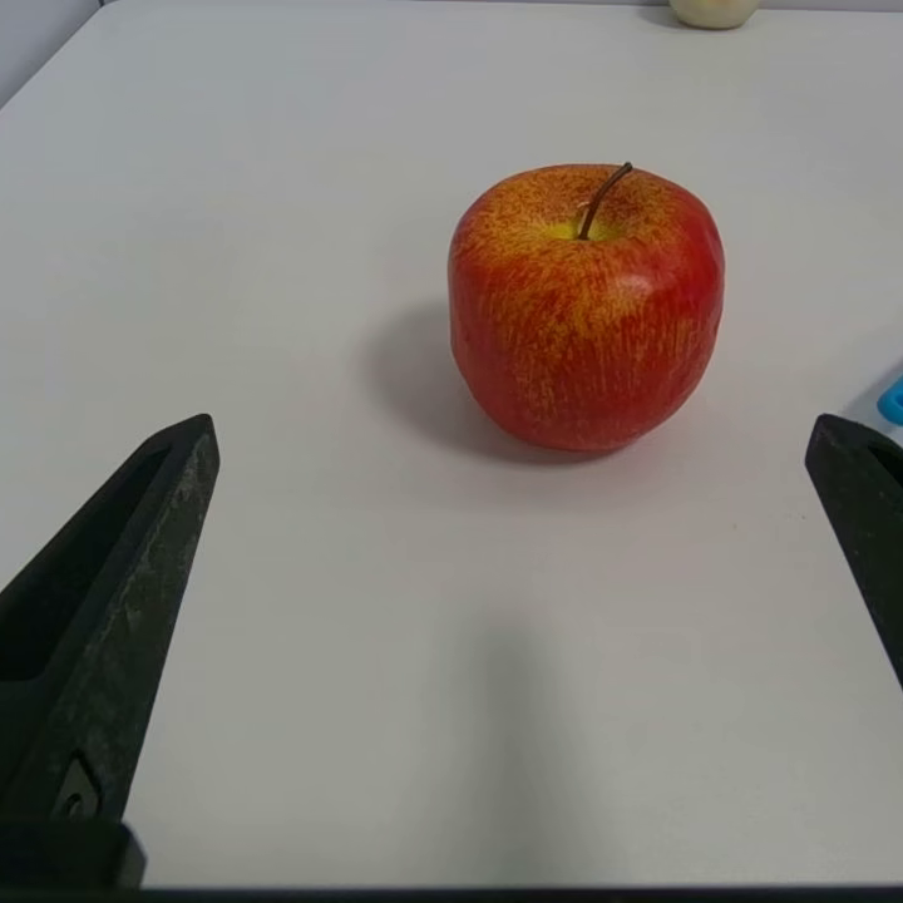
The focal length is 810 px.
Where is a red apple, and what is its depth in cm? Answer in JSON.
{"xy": [586, 309], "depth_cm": 19.7}
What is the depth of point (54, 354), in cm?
28.0
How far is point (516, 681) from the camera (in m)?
0.192
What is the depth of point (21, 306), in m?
0.301
